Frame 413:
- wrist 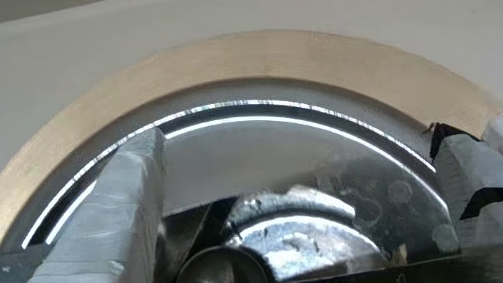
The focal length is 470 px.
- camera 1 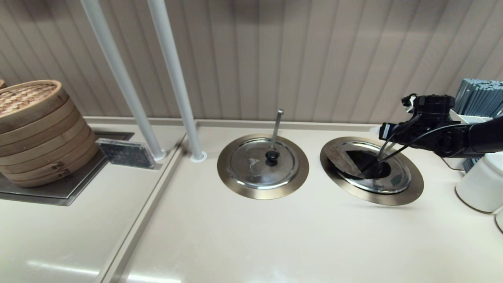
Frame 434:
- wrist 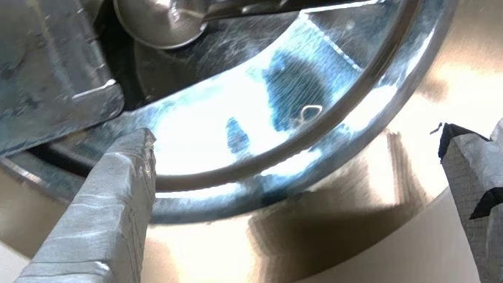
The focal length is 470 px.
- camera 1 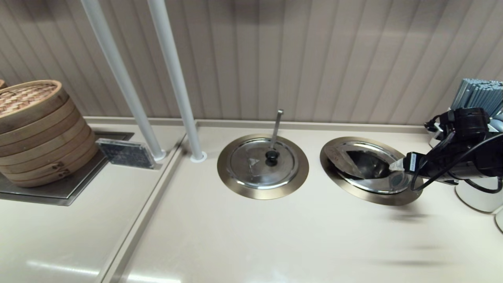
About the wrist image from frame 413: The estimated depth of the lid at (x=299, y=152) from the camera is twenty-one centimetres.
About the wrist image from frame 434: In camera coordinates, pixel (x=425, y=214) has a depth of seventeen centimetres.
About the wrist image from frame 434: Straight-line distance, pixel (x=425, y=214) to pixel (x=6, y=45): eighteen centimetres.
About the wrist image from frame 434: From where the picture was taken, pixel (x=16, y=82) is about twenty centimetres away.
